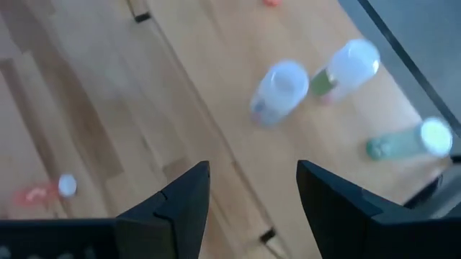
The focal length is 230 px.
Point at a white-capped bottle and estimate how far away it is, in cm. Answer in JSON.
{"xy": [281, 93], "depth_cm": 16.5}
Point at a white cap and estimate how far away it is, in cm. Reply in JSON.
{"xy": [436, 132], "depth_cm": 17.3}
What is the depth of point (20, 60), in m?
0.335
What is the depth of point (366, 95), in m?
0.243
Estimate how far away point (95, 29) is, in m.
0.364
